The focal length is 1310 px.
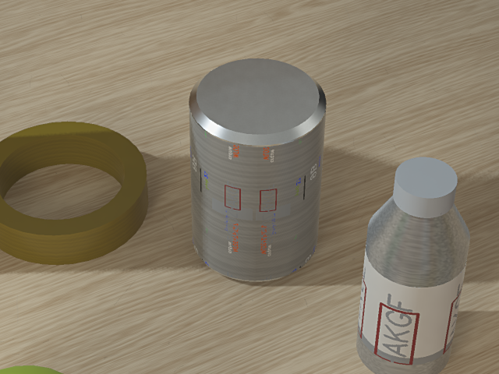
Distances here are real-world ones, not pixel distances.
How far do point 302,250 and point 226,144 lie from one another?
9.5cm

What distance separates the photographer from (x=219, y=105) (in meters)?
0.70

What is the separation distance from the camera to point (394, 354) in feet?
2.25

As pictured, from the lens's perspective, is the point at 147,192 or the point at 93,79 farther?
the point at 93,79

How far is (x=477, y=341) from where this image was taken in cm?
72.3

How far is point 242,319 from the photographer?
73.3 cm

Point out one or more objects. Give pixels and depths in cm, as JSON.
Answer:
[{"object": "bottle", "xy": [413, 273], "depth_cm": 64.4}]

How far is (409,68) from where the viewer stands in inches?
35.65

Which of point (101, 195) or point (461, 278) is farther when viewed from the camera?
point (101, 195)

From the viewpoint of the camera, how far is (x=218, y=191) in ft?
2.33

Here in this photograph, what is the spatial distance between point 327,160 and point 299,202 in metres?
0.12

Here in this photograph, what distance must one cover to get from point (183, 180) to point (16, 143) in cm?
10.5

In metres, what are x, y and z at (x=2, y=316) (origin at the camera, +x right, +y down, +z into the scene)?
(-0.137, 0.072, 0.732)

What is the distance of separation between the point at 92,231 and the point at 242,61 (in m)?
0.13

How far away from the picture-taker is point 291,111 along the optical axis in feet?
2.28

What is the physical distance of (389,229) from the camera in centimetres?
64.5

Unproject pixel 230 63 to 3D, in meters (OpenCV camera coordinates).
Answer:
(-0.011, -0.068, 0.725)

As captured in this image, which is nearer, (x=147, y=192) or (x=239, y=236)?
(x=239, y=236)
